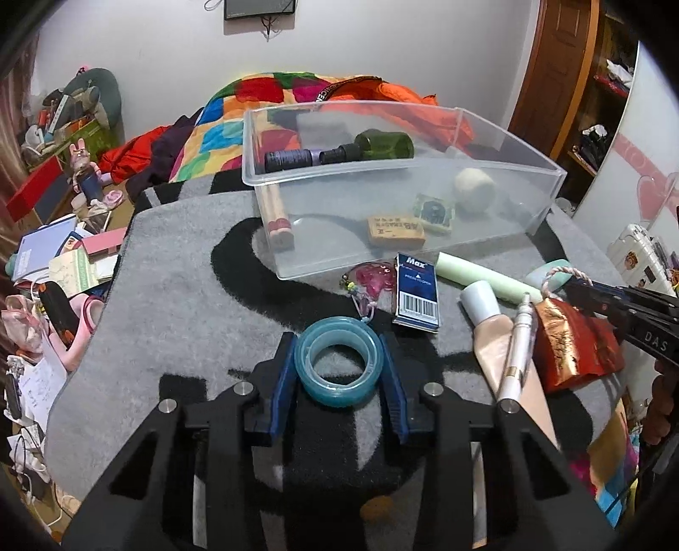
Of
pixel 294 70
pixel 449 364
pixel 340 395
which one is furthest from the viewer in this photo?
pixel 294 70

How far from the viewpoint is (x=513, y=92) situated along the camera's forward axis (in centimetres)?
151.1

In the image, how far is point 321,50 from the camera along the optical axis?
1170 millimetres

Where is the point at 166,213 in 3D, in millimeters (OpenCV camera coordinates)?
(-153, -53, 190)

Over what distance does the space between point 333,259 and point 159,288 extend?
4.77 inches

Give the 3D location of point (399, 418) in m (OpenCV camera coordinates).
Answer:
(0.019, 0.045, 0.071)

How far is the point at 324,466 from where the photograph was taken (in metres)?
0.089

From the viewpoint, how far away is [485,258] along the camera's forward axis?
7.17 inches

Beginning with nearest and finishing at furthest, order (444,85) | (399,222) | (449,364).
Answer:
(449,364)
(399,222)
(444,85)

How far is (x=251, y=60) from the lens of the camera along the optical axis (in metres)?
1.117

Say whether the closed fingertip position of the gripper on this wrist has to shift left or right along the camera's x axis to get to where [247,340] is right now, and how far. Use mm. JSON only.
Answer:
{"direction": "left", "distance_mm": 49}

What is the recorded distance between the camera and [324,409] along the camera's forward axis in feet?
0.352

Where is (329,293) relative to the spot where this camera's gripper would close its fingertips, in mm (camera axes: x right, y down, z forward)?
(-5, -23, 22)

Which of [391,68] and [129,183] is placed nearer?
[129,183]

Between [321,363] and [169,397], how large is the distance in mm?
83

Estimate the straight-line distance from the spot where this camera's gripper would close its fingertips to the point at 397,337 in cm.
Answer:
3.2

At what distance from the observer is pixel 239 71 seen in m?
1.151

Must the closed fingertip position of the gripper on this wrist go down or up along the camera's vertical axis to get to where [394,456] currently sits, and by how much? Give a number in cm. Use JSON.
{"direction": "down", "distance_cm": 4.6}

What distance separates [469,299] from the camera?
139 mm

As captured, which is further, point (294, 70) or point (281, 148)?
point (294, 70)

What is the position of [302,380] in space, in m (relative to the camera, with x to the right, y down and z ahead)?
(-0.015, 0.045, 0.103)

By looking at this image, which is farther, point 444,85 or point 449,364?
point 444,85

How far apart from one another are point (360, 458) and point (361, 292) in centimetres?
9.0

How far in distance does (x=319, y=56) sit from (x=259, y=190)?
172.2 centimetres

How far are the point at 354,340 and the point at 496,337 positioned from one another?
81 mm

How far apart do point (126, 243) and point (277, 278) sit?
15.4 centimetres

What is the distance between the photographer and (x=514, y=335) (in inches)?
4.54
